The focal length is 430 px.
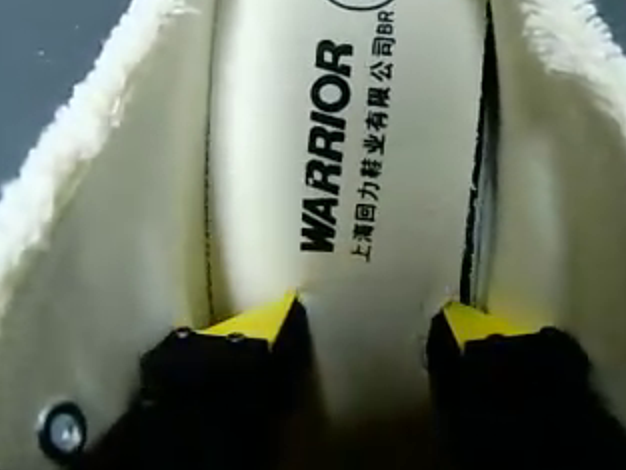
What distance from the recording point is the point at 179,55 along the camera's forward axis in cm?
7.4

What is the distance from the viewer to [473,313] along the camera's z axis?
0.091 meters

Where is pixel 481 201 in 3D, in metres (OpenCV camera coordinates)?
(0.038, -0.007, 0.091)

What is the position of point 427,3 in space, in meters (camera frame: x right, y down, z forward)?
(0.024, -0.050, 0.080)

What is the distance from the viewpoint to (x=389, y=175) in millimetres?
92

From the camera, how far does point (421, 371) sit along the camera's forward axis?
0.337 ft

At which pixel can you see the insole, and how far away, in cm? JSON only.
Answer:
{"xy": [347, 141], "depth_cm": 9.2}

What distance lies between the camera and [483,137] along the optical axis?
0.288 ft

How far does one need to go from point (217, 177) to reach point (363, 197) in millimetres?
35

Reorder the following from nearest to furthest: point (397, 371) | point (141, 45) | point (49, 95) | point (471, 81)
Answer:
point (141, 45) < point (471, 81) < point (397, 371) < point (49, 95)

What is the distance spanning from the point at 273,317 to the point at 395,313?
2.9 cm

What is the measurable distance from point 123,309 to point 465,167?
75 mm

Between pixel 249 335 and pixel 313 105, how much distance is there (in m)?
0.052

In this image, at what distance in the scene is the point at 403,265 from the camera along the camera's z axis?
0.097 m

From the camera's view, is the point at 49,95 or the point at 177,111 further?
the point at 49,95

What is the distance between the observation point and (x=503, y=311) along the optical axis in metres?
0.091

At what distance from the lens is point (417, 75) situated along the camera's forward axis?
85mm
